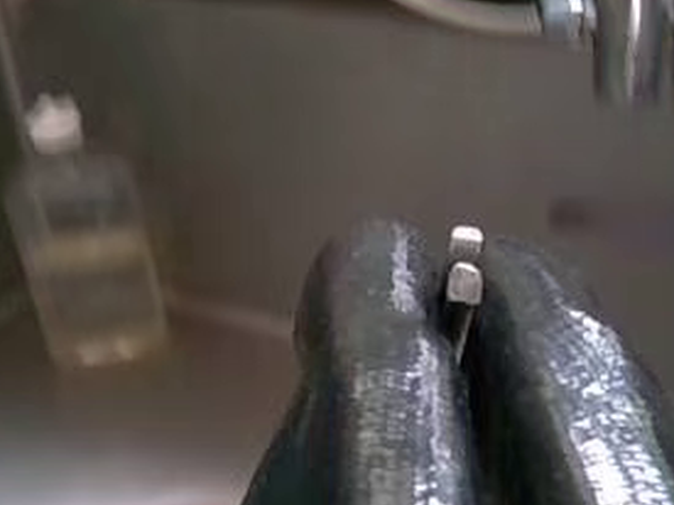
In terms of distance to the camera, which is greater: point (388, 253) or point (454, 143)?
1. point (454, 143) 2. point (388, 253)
1. point (454, 143)
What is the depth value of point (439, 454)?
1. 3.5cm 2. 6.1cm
2. 6.1cm
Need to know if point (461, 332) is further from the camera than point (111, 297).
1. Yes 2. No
2. No
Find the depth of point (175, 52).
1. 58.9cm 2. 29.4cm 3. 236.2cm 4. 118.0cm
1. 58.9cm
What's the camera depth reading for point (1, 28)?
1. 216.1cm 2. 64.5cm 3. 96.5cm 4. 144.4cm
2. 64.5cm
